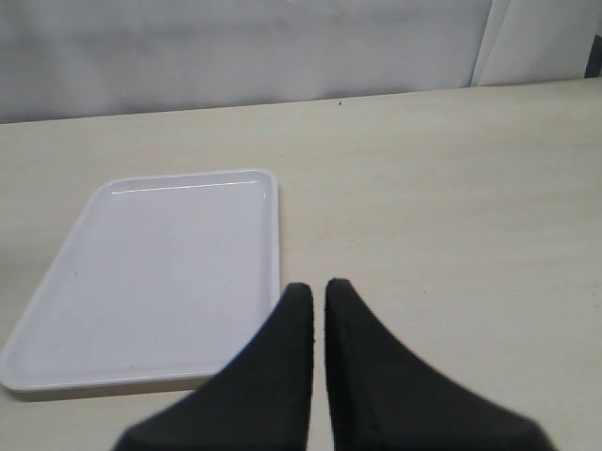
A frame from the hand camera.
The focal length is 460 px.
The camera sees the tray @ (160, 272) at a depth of 0.412 metres.
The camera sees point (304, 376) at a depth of 0.075 metres.
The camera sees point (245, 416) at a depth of 0.058 metres.
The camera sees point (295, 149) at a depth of 0.595 metres.
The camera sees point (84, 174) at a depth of 0.568 metres.
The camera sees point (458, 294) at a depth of 0.375 metres.
